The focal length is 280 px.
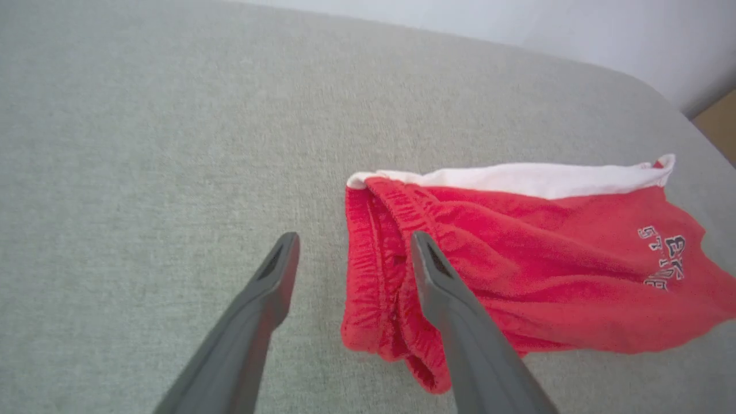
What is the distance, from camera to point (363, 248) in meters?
0.151

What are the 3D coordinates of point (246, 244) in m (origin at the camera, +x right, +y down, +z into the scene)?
(-0.069, 0.026, 0.165)

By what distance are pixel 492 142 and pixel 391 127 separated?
95mm

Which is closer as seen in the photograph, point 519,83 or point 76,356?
point 76,356

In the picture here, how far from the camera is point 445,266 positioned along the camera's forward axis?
0.083 meters

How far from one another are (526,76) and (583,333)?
313 millimetres

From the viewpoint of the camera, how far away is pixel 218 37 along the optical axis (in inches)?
10.57

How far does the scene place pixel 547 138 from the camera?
281 mm

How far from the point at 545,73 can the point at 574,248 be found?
30.4 cm

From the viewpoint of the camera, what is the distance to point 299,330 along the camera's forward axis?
151mm

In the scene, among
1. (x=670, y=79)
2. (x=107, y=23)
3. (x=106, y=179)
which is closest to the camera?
(x=106, y=179)

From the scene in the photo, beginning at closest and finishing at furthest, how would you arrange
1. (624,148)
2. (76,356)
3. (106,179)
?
(76,356) → (106,179) → (624,148)

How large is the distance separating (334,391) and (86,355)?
120mm

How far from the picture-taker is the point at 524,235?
0.586ft

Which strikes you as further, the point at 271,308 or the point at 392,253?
the point at 392,253

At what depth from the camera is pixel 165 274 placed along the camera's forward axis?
15.0 cm

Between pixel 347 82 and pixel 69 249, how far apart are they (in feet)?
0.744

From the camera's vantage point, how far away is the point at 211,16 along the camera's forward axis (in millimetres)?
290

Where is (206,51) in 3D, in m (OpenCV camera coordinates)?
(-0.143, -0.132, 0.251)

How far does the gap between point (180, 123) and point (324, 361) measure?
183mm

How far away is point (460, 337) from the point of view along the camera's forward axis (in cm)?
6.3

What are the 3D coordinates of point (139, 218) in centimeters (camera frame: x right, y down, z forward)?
(-13.0, 1.1, 16.0)

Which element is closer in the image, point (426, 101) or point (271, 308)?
point (271, 308)
